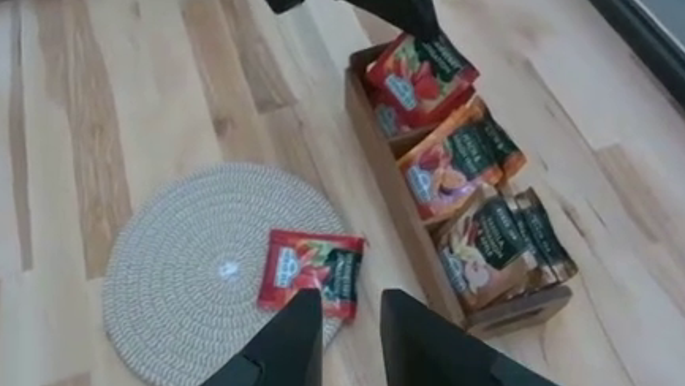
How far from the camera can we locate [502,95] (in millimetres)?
490

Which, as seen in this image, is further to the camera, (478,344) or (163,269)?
(163,269)

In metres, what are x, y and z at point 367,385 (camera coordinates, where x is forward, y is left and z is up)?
(0.359, -0.017, -0.136)

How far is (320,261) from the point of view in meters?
0.392

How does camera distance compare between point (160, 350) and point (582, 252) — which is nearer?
point (160, 350)

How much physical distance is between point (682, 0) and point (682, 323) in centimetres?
180.9

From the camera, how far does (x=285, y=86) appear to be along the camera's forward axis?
0.501 metres

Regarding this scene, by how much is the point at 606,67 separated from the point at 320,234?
0.319m

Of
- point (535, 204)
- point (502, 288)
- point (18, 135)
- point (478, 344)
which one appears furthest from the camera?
point (18, 135)

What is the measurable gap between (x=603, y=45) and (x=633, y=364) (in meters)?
0.307

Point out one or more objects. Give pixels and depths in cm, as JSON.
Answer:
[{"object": "red tea sachet", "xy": [423, 76], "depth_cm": 42.0}]

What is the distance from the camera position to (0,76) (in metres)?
0.514

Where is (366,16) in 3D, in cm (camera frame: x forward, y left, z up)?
(54.7, -2.3, 18.3)

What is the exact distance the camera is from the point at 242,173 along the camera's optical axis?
17.43 inches

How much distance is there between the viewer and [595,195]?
1.427 feet

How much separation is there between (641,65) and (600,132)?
93 mm

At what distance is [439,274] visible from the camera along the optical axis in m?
0.351

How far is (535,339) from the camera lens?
0.375 metres
